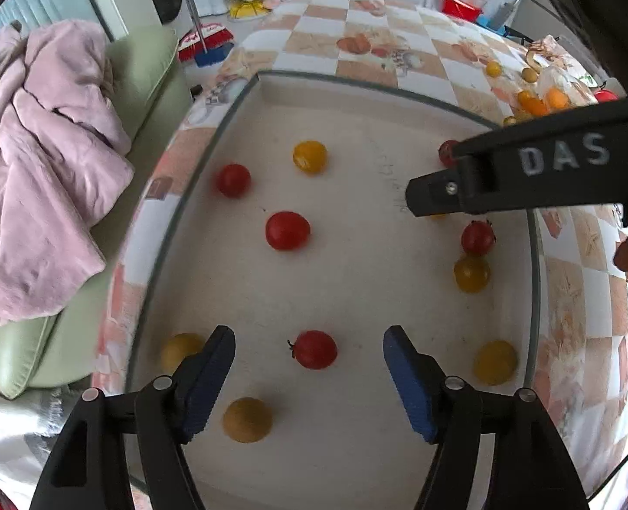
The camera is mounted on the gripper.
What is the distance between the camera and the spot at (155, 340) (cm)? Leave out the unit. 12.2
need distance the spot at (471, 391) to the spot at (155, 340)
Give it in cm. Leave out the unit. 14.6
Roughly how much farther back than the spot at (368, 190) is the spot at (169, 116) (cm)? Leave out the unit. 40.1
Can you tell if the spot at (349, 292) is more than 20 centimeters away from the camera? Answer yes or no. no
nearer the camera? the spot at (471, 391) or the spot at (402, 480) spot at (471, 391)
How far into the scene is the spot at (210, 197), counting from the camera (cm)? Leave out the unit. 15.7
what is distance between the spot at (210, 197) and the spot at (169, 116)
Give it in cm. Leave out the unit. 61.6
